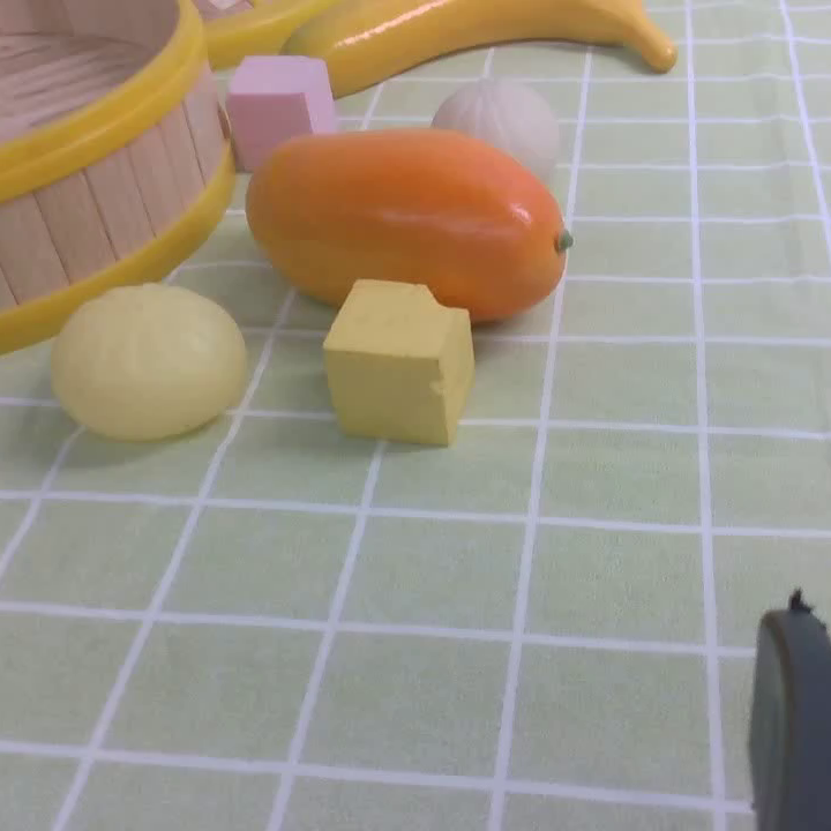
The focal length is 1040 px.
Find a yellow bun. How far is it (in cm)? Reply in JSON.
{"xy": [147, 360], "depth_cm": 30.6}
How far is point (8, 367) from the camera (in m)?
0.357
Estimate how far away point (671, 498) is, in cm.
28.9
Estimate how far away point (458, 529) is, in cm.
28.8
